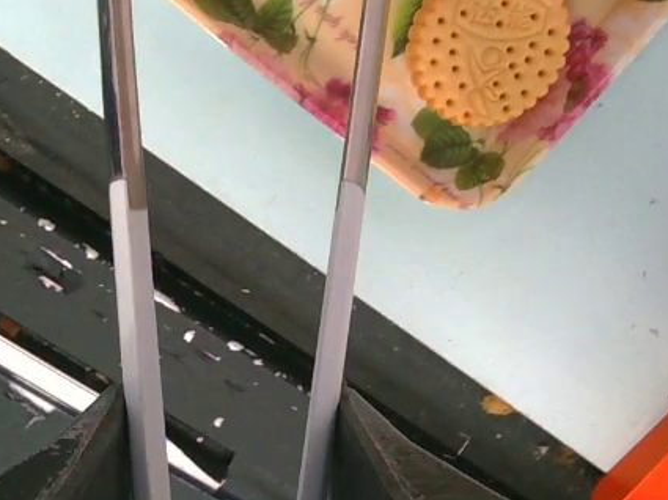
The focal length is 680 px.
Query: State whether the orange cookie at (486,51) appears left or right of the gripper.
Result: right
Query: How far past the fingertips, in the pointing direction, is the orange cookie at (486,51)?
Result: 11.2 cm
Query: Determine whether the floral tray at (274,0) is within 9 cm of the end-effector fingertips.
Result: nope
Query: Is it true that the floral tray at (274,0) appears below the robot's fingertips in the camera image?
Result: nope
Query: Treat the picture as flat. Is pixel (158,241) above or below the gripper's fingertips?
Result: above
